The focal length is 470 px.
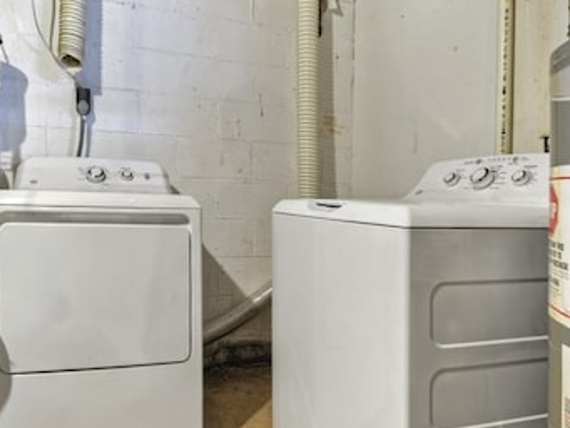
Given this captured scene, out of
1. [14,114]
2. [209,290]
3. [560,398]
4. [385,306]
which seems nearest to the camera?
[560,398]

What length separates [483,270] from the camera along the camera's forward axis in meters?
1.11

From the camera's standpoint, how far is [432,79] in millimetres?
2374

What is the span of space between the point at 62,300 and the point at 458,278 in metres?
1.15

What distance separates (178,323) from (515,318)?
101 centimetres

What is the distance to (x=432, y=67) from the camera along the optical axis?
7.80 ft

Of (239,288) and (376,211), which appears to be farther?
(239,288)

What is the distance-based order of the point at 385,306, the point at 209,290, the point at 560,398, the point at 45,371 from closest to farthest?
the point at 560,398 → the point at 385,306 → the point at 45,371 → the point at 209,290

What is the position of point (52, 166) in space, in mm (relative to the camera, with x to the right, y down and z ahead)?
(-936, -190, 1775)

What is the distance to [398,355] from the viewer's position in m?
1.04

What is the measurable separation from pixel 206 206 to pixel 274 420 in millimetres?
1222

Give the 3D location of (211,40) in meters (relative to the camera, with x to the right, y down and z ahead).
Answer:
(-0.41, -0.92, 2.52)

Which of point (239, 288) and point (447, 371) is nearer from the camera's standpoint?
point (447, 371)

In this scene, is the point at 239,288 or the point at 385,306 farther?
the point at 239,288

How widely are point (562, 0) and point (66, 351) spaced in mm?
2129

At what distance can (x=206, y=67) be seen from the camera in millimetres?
2500

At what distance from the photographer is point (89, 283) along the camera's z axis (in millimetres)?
1456

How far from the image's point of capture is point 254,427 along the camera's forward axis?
1.93 metres

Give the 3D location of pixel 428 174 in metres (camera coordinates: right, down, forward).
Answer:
(0.50, -0.14, 1.79)

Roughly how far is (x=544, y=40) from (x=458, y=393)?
57.3 inches

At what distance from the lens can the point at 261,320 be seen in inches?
105

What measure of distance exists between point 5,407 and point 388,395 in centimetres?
117

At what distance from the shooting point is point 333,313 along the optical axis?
126 cm
